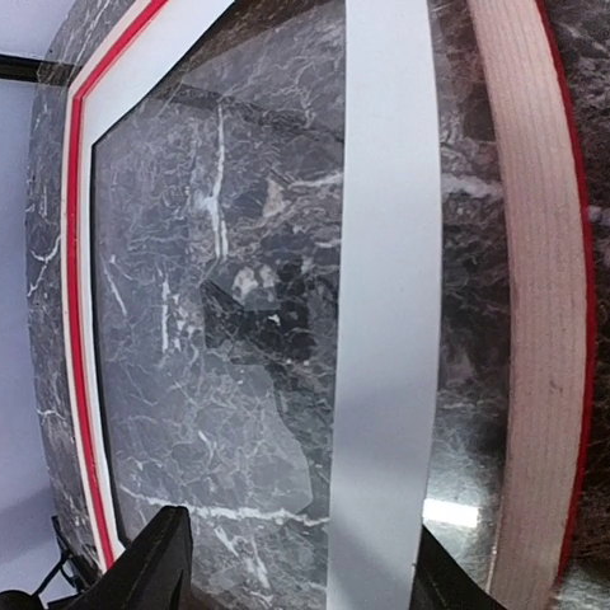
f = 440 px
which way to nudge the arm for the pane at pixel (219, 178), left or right Left.
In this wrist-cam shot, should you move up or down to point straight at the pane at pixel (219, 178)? Up.
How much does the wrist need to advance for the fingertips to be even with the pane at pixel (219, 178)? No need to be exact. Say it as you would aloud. Thirteen centimetres.
